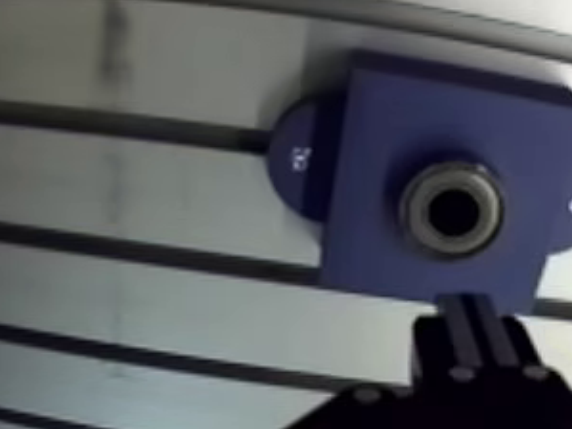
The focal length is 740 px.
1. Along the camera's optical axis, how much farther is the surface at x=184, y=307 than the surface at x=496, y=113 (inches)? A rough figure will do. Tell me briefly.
Estimated 3 inches.
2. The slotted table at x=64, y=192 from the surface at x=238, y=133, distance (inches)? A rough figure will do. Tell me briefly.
Straight line: 3 inches.
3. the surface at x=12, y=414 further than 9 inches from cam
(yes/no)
Yes.
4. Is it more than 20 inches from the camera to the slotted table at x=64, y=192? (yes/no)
No.
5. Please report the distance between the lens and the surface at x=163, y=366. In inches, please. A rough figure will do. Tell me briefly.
Looks like 12 inches.
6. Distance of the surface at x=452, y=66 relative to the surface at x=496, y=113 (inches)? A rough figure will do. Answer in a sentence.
I get 1 inch.
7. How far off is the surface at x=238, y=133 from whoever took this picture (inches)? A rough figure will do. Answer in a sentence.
It's roughly 10 inches from the lens.
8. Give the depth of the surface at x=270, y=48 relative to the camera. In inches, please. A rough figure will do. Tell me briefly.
About 9 inches.
